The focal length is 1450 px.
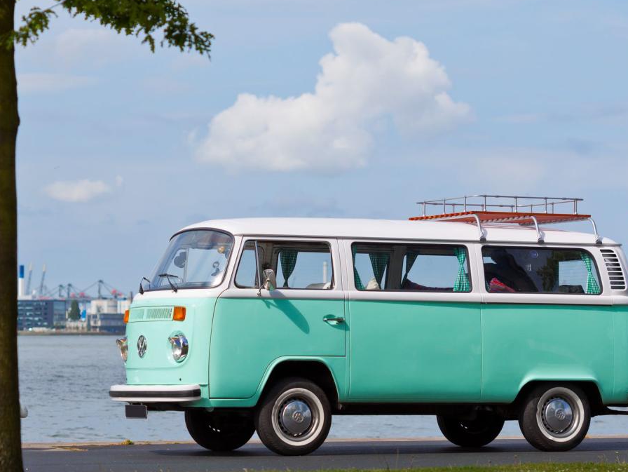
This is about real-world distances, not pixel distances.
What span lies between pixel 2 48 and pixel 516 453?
873cm

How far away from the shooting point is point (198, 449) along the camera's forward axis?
57.2 feet

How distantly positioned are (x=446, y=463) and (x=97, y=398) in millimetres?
34664

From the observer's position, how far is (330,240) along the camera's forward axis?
16095 mm

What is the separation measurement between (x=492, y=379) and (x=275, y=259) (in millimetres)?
2962

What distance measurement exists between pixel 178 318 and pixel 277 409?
1446mm

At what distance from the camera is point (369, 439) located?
65.6 feet

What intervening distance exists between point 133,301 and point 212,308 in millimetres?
1479

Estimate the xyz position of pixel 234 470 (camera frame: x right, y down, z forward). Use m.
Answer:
(-0.73, 2.16, 13.39)

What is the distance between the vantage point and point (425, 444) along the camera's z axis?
18.5m

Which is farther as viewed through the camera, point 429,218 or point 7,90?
point 429,218

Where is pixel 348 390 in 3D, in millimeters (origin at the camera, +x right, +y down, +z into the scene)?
(382, 1705, 15954)

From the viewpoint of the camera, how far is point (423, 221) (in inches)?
667

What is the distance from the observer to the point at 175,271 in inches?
628

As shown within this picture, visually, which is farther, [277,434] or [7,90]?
[277,434]

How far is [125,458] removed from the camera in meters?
15.1

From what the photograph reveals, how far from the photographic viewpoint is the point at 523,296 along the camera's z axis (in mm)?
16851

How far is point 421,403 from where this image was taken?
1646 cm

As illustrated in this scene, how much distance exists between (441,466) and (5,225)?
224 inches

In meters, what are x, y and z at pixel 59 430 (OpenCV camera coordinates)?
(-5.33, 4.08, 30.43)
